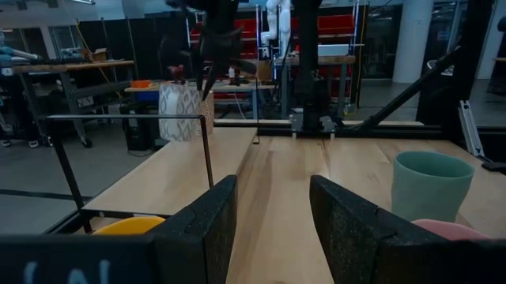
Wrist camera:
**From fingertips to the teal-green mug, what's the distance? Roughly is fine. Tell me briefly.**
My estimate: 292 millimetres.

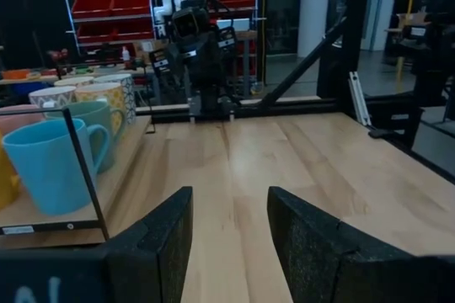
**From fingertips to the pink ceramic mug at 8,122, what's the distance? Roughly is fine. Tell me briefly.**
My estimate: 404 millimetres.

